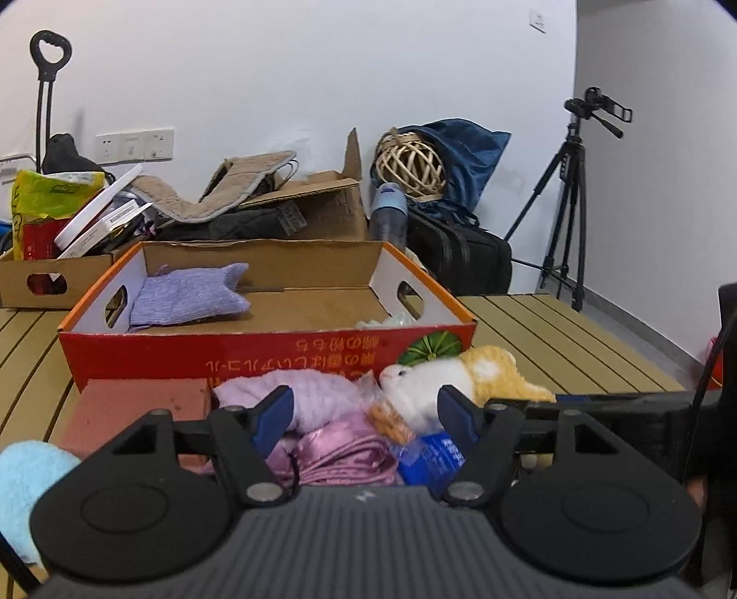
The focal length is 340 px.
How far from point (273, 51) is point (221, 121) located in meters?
0.250

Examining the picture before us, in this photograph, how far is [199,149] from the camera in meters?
0.797

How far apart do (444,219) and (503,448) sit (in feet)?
2.682

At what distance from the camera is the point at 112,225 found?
316 mm

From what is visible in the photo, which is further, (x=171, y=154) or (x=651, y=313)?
(x=651, y=313)

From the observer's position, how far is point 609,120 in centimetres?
162.2

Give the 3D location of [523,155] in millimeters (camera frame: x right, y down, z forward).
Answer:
(578, -561, 1089)

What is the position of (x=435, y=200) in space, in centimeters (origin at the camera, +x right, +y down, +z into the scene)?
(17.9, -28.0, 86.1)

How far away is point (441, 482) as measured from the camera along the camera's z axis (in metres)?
0.176

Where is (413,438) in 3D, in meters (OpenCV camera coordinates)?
(0.029, 0.081, 0.201)

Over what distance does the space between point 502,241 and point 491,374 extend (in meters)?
0.627

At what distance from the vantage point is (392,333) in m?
0.245

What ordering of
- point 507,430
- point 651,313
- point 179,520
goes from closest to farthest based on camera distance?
point 179,520, point 507,430, point 651,313

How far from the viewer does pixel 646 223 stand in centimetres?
155.4

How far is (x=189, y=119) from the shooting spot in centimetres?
74.8

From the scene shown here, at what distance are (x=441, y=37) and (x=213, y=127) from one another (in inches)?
29.69

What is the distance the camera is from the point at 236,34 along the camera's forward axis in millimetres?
674

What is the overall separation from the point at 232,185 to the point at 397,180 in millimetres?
462

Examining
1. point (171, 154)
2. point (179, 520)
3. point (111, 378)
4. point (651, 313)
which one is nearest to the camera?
point (179, 520)

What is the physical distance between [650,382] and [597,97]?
0.882 metres

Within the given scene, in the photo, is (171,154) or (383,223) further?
(171,154)

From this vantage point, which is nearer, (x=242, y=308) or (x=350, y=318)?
(x=242, y=308)

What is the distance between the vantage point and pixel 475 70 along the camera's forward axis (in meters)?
0.904
